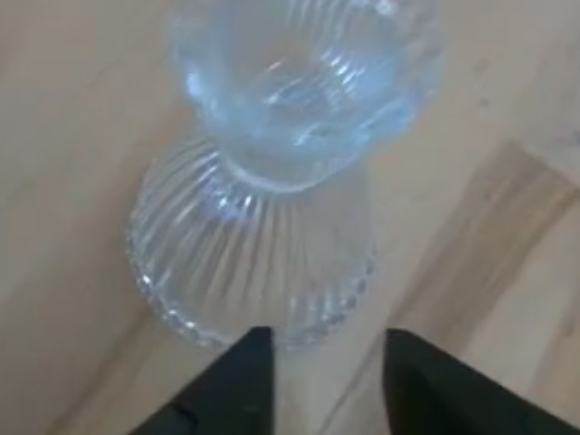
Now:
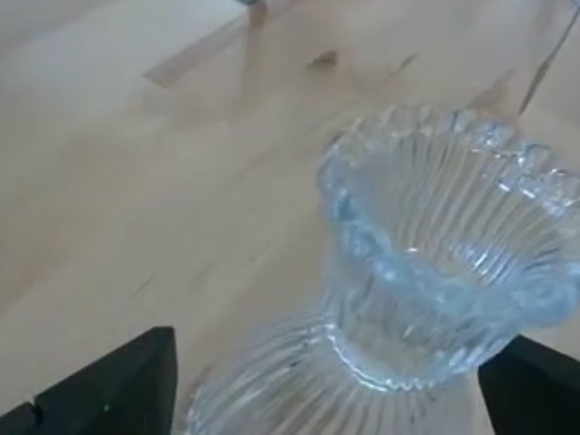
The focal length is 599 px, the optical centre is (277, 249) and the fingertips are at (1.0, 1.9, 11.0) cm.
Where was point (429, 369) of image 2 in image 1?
[306, 176]
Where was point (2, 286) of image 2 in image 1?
out of view
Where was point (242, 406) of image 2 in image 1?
[170, 209]
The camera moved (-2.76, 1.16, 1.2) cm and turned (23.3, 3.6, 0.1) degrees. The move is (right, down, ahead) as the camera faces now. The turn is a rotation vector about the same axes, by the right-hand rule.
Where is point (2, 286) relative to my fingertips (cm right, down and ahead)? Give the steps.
Match in image 1: out of view, so can't triangulate
Estimated depth ≈ 16.0 cm
Right of the camera = (x − centre x) × depth / focal length = (2 − 277) × 16.0 / 599 = -7.3 cm
Down from the camera = (y − centre y) × depth / focal length = (286 − 249) × 16.0 / 599 = 1.0 cm
From the fingertips = (right, down, depth) − fingertips = (-7.3, 1.0, 16.0) − (1.0, 1.9, 11.0) = (-8.3, -0.9, 5.0) cm
Between the fingers? no
